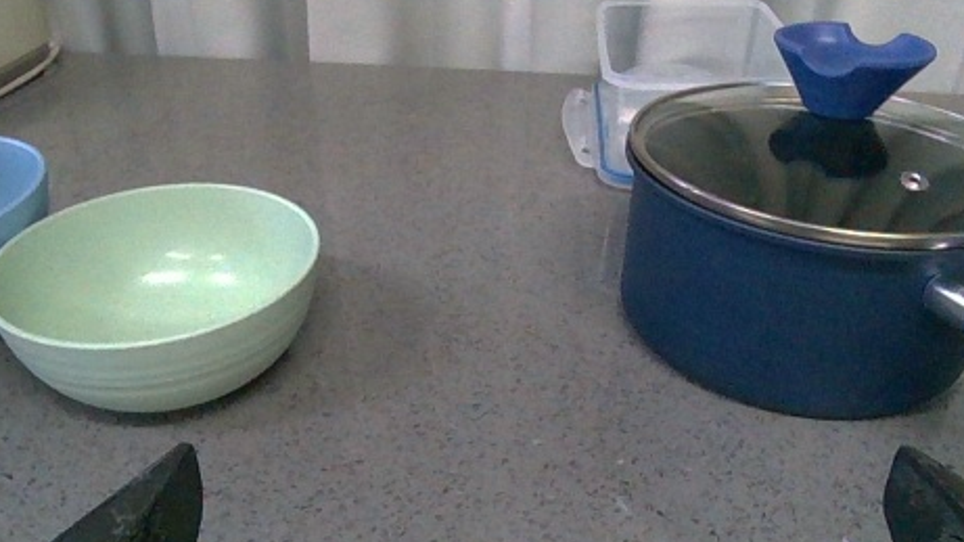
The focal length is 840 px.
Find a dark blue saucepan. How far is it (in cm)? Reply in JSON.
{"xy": [818, 247], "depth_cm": 30.2}
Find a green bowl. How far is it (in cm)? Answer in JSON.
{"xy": [153, 300], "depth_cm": 40.4}
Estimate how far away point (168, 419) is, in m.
0.347
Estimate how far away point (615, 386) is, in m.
0.369
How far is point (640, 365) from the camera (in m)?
0.381
